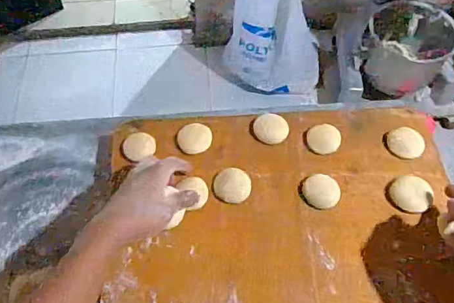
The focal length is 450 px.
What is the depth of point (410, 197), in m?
0.537
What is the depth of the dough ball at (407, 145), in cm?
58.5
